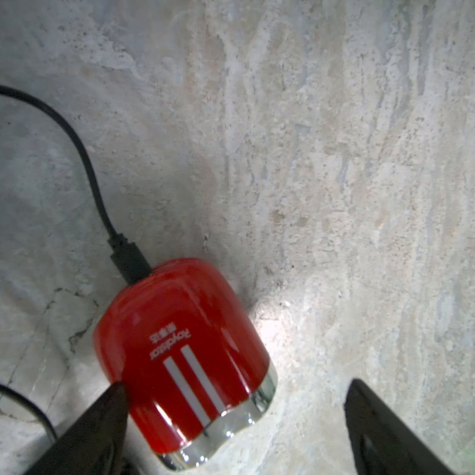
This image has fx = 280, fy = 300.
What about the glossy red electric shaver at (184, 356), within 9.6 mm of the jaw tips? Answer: no
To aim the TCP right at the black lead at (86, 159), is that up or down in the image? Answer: up
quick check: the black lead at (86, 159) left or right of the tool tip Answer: left
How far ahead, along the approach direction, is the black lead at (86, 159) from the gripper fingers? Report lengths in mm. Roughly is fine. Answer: roughly 55 mm
